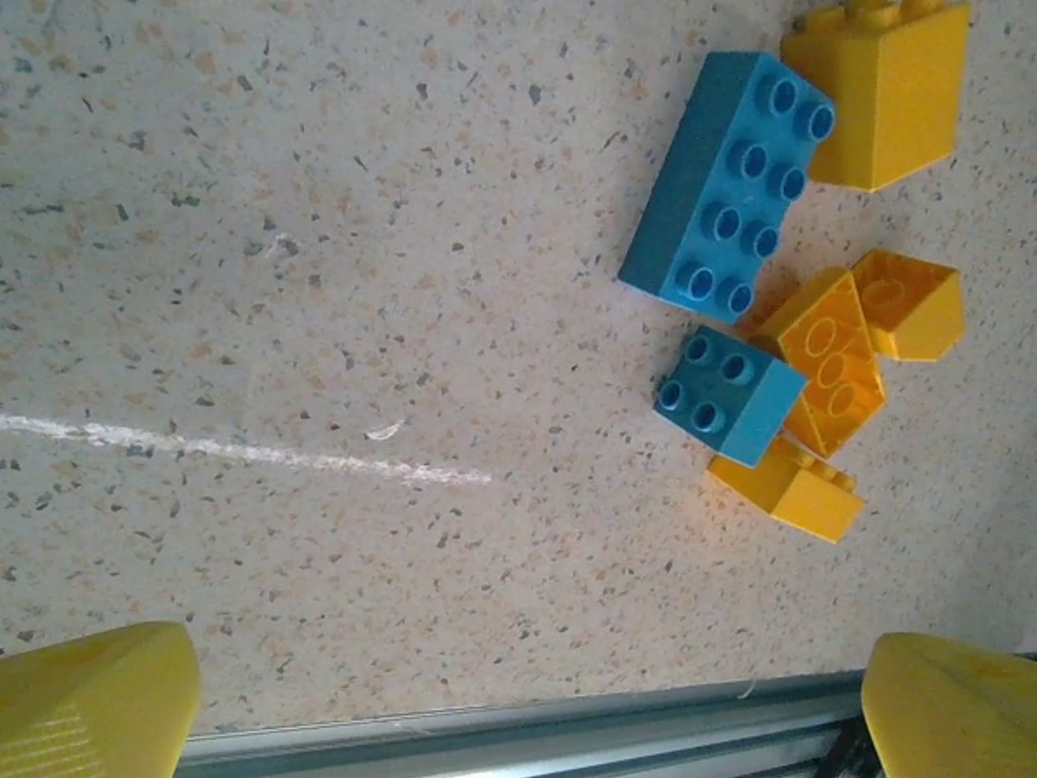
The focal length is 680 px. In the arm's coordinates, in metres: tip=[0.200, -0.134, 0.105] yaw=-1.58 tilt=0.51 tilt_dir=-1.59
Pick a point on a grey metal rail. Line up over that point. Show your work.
Grey metal rail: at (485, 764)
Where the gripper would land: (340, 399)
Error right in the picture ~ 0.035 m
Error up in the picture ~ -0.167 m
Picture right, in the arm's axes = (cos(yaw), sin(yaw)) = (cos(-1.58), sin(-1.58)) = (-0.009, -1.000)
Picture up, in the arm's axes = (-sin(yaw), cos(yaw)) = (1.000, -0.009)
Move = error right * picture right + error up * picture up = 0.035 * (-0.009, -1.000) + (-0.167) * (1.000, -0.009) = (-0.167, -0.033) m
Target = tip + move = (0.200, -0.134) + (-0.167, -0.033) = (0.033, -0.167) m
Length of the move = sqrt((-0.167)**2 + (-0.033)**2) = 0.170 m
Already lined up (within 0.02 m)? 0.170 >= 0.02, so no
